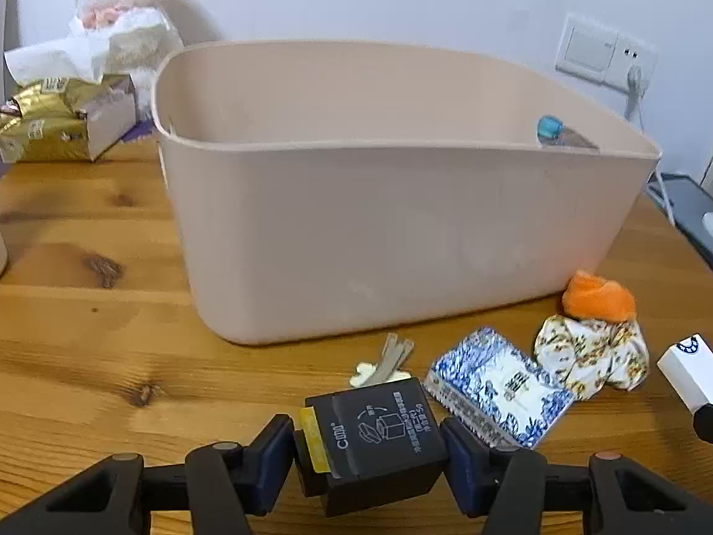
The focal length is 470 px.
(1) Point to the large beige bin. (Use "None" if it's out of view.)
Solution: (398, 191)
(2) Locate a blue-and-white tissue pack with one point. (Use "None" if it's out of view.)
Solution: (497, 386)
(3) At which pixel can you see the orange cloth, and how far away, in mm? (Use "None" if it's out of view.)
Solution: (596, 296), 256 mm
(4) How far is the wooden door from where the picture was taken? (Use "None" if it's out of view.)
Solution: None
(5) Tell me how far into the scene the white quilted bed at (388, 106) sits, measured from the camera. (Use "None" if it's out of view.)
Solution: None
